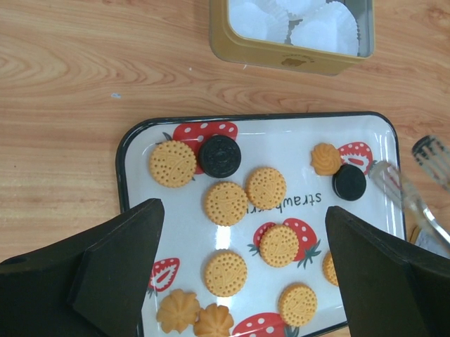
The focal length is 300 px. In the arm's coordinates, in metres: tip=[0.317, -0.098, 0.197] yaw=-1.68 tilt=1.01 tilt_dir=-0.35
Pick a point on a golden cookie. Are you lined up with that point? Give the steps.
Golden cookie: pixel (174, 165)
Spot straight below the gripper: (182, 203)
Error right in the picture ≈ -0.012 m
Error up in the picture ≈ 0.038 m
Picture right, in the arm's axes = (cos(yaw), sin(yaw)) = (cos(-1.68), sin(-1.68)) = (-0.109, -0.994)
Picture up, in the arm's axes = (-sin(yaw), cos(yaw)) = (0.994, -0.109)
Move = error right × picture right + error up × picture up = -0.012 × (-0.109, -0.994) + 0.038 × (0.994, -0.109) = (0.039, 0.008) m
New position = tip + move = (0.317, -0.098) + (0.039, 0.008) = (0.356, -0.090) m
Length of the move = √(0.039² + 0.008²) = 0.040 m
Lined up (within 0.02 m)? 0.040 ≥ 0.02, so no
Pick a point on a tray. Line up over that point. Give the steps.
Tray: pixel (277, 137)
Spot straight below the gripper: (182, 203)
Error right in the picture ≈ 0.107 m
Error up in the picture ≈ 0.079 m
Picture right, in the arm's axes = (cos(yaw), sin(yaw)) = (cos(-1.68), sin(-1.68)) = (-0.109, -0.994)
Picture up, in the arm's axes = (-sin(yaw), cos(yaw)) = (0.994, -0.109)
Move = error right × picture right + error up × picture up = 0.107 × (-0.109, -0.994) + 0.079 × (0.994, -0.109) = (0.067, -0.115) m
New position = tip + move = (0.317, -0.098) + (0.067, -0.115) = (0.384, -0.213) m
Length of the move = √(0.067² + (-0.115)²) = 0.133 m
Lined up to begin with (within 0.02 m)? 0.133 ≥ 0.02, so no
